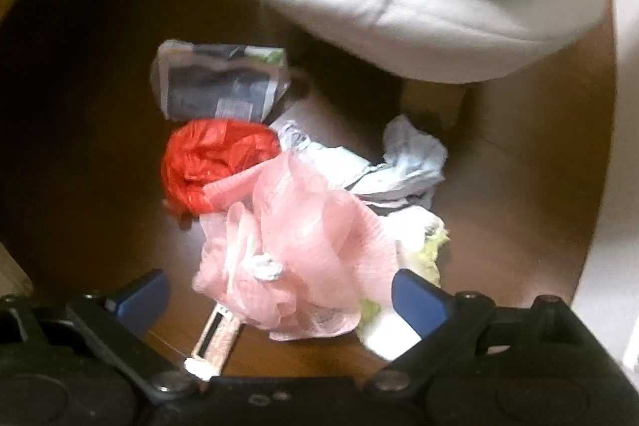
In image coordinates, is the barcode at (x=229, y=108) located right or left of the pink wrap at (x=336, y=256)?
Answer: left
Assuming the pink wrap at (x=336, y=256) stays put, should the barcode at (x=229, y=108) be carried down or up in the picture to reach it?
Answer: down
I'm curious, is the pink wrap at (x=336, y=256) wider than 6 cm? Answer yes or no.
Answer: yes
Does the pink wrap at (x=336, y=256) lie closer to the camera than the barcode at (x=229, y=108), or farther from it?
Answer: closer
